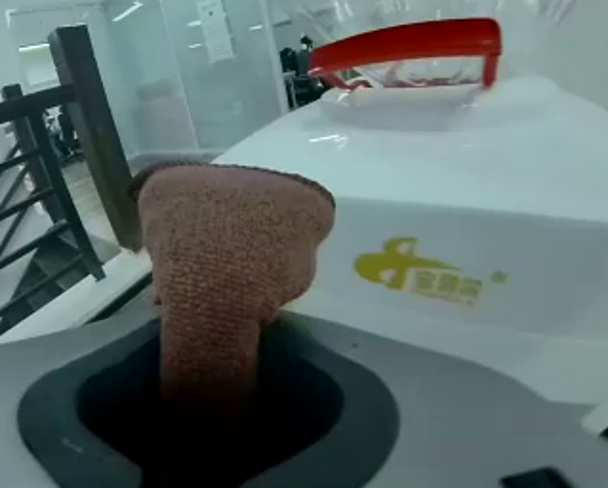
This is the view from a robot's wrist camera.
what depth is point (178, 140) at
Report lengths in feet. Answer in JSON. Answer: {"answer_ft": 10.3}
what depth is point (225, 142) at
Report lengths in feet. Answer in JSON. Answer: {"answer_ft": 9.6}
what depth is point (216, 50) at
Report lengths in feet. Answer in JSON. Answer: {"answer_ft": 7.6}
what depth is point (218, 81) at
Report lengths in feet. Answer in JSON. Answer: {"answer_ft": 8.2}
